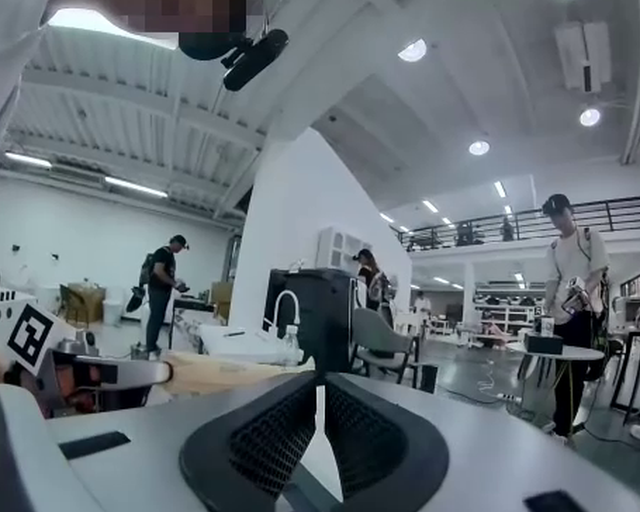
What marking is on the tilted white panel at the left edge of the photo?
It has a black-and-white square marker like a simple barcode tag.

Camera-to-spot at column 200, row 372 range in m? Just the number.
0.20

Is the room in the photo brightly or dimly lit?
Brightly lit

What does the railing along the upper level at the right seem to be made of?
Dark metal

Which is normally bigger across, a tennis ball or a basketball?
A basketball is normally bigger across than a tennis ball.

